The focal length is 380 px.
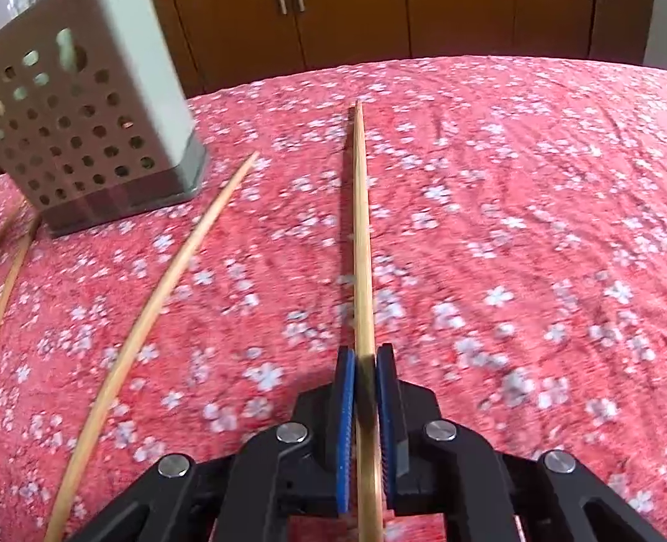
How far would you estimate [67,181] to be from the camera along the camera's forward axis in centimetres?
18.8

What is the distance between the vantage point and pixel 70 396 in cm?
13.8

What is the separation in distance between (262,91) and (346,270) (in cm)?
20.4

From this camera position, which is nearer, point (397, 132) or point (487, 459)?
point (487, 459)

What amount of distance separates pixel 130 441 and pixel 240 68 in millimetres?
1317

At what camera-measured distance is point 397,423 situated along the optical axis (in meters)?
0.078

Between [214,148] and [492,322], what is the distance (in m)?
0.205

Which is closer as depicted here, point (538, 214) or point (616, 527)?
point (616, 527)

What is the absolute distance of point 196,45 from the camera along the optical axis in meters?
1.073

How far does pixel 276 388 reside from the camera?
0.130 metres

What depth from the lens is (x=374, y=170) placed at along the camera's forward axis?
0.198 meters

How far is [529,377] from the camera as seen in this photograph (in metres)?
0.114

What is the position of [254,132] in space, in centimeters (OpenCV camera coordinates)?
(-5.5, -9.3, 24.5)

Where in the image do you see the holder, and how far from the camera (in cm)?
(80,119), 15.8 cm

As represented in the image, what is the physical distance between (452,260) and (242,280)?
0.089 m

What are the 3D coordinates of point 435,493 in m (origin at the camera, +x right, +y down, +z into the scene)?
(0.018, 0.042, 0.062)

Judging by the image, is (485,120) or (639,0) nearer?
(485,120)

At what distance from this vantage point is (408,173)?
0.629ft
